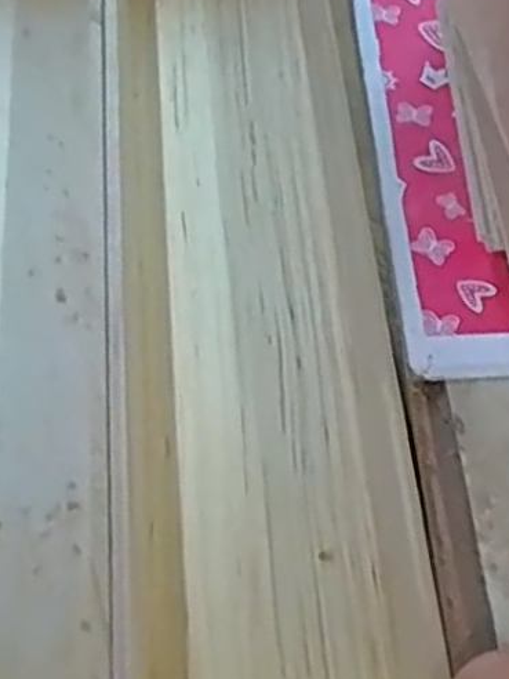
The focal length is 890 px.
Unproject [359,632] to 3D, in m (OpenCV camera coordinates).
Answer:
(0.052, 0.146, 0.448)

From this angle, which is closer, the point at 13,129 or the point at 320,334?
the point at 320,334

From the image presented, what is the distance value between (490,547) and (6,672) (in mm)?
248

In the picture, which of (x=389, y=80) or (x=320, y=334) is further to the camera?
(x=320, y=334)

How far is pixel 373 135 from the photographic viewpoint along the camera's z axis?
461 millimetres

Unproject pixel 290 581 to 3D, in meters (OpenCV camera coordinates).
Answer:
(0.018, 0.125, 0.461)

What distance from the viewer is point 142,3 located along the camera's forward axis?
63.7 centimetres

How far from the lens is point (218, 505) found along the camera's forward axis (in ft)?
1.575

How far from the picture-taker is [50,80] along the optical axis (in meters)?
0.605

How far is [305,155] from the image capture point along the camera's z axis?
1.896 ft

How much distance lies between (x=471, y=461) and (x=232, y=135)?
0.967 ft

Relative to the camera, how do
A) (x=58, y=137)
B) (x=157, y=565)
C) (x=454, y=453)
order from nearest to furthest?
(x=454, y=453) → (x=157, y=565) → (x=58, y=137)

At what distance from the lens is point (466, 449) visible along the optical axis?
39.3cm

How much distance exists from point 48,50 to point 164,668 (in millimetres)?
422

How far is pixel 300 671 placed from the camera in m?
0.443

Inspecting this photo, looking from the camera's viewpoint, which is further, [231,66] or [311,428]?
[231,66]

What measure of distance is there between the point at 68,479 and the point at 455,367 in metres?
0.218

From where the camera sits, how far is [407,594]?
45.2 cm

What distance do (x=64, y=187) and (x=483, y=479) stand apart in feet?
1.072

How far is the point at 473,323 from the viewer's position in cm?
41.6

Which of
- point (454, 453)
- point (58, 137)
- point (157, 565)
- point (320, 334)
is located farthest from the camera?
point (58, 137)

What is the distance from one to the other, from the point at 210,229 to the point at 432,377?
206 mm

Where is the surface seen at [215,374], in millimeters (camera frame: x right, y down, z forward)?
(-23, 20, 514)
